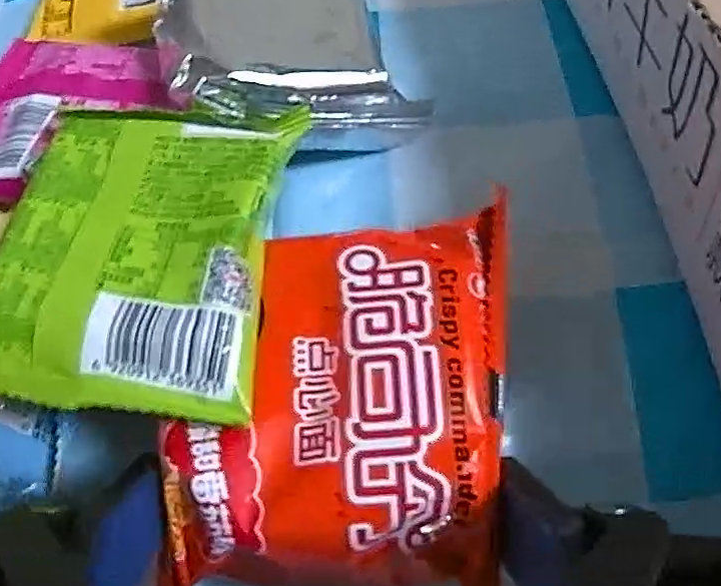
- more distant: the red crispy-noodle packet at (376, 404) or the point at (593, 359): point at (593, 359)
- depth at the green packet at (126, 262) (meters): 0.151
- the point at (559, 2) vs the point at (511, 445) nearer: point at (511, 445)
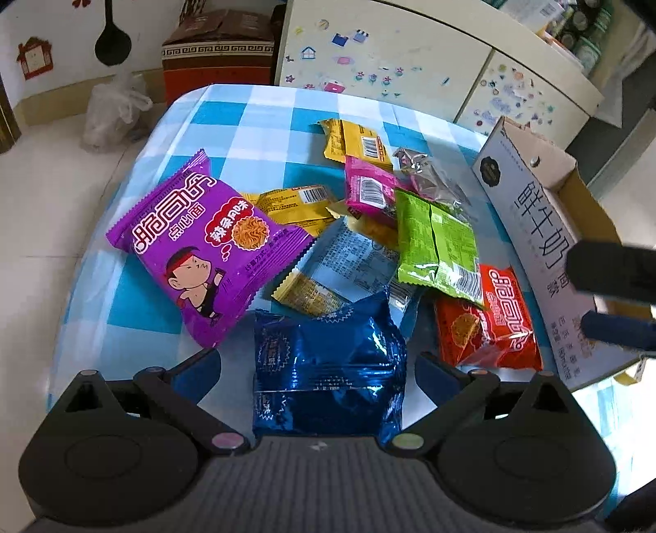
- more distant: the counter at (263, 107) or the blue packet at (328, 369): counter
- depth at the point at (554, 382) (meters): 0.074
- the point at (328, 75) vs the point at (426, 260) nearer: point at (426, 260)
